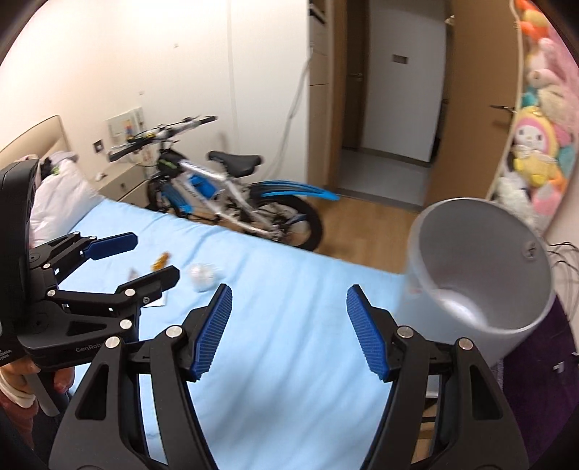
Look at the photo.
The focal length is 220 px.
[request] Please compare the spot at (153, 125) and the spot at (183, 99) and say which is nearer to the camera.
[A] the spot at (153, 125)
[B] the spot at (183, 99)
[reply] B
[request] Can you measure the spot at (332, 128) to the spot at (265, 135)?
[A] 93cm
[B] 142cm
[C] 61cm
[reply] C
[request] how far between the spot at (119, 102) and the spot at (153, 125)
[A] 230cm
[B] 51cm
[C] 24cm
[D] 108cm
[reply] B
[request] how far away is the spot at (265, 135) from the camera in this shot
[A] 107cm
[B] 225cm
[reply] A
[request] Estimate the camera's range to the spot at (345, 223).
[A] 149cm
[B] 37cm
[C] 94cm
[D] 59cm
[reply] A
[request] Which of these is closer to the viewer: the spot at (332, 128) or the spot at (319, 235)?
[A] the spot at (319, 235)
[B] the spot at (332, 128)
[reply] A
